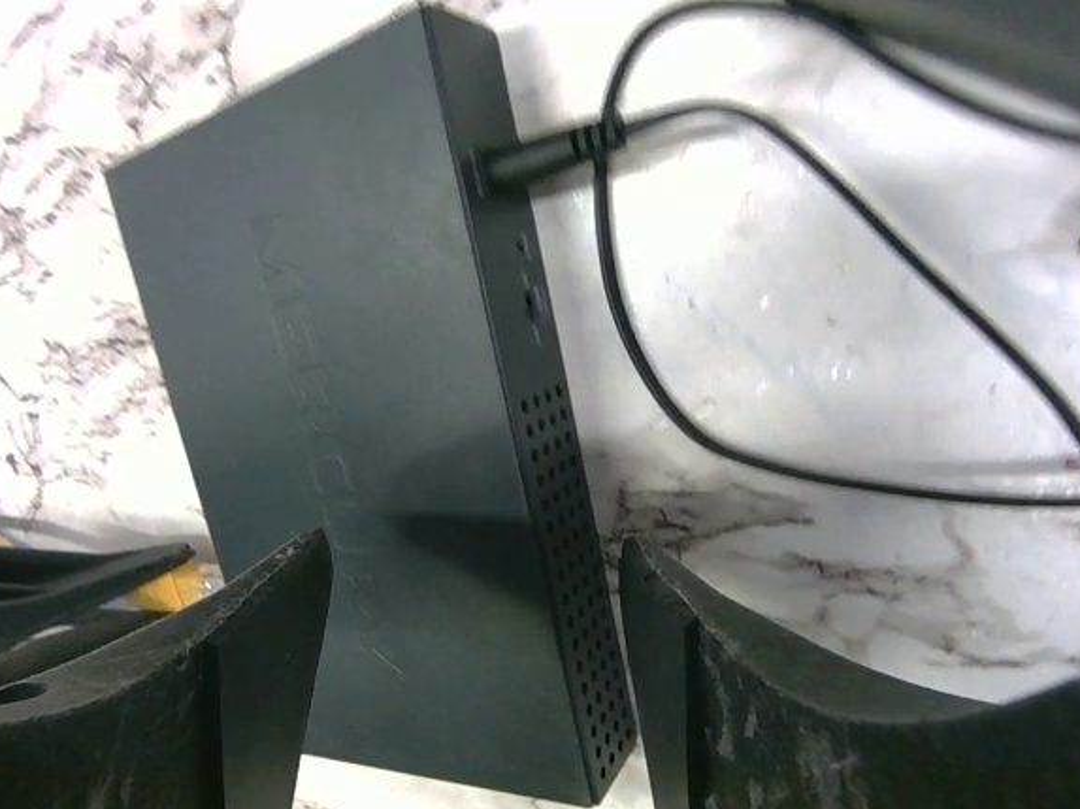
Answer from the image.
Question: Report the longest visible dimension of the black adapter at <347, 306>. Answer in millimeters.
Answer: 154

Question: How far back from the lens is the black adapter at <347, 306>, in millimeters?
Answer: 147

